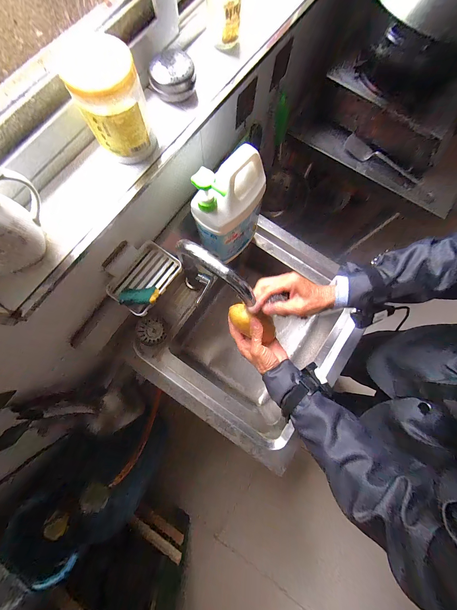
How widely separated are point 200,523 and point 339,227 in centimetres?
156.2

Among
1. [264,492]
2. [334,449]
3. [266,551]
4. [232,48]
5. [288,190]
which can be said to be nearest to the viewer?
[334,449]

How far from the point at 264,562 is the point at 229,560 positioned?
208 millimetres

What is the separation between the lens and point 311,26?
0.451m

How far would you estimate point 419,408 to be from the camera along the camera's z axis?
16.31 inches

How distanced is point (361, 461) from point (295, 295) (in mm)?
257

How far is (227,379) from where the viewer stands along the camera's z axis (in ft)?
2.247

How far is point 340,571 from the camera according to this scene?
4.343 ft

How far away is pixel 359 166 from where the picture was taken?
2.125 feet

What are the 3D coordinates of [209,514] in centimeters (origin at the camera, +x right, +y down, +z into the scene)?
(-10.0, 111.6, 120.5)

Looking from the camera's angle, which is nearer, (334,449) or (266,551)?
(334,449)

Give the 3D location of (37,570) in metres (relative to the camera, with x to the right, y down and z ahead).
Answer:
(-0.458, 0.635, 0.543)

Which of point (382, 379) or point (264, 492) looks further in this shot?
point (264, 492)

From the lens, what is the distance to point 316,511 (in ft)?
4.813

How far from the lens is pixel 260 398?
2.232ft

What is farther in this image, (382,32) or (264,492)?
(264,492)

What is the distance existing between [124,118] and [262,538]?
1866 millimetres

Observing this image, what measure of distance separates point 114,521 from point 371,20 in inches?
65.41

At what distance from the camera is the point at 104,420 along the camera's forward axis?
55.1 centimetres

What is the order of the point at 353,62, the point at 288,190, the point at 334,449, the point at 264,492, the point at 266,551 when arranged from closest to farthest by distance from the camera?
the point at 334,449, the point at 353,62, the point at 288,190, the point at 266,551, the point at 264,492

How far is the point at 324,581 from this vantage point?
1.269 metres

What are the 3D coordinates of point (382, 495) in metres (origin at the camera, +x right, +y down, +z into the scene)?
(0.196, 0.243, 0.289)

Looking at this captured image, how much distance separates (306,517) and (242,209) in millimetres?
1884
